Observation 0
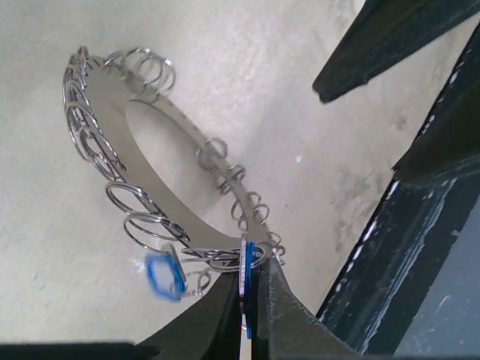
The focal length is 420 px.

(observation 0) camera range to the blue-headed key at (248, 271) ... 12.5 centimetres.
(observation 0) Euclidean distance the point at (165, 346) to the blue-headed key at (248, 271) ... 5.2 centimetres.
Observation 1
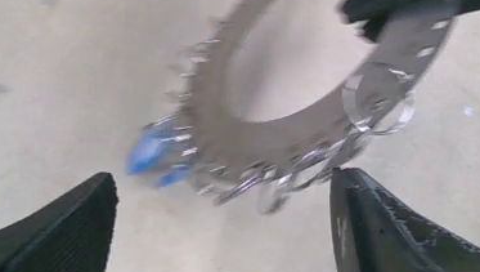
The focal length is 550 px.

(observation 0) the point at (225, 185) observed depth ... 29.7 centimetres.
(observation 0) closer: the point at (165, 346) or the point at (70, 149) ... The point at (165, 346).
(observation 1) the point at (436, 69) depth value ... 36.1 centimetres.
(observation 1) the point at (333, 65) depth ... 34.6 centimetres.
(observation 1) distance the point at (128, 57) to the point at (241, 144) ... 13.1 centimetres.
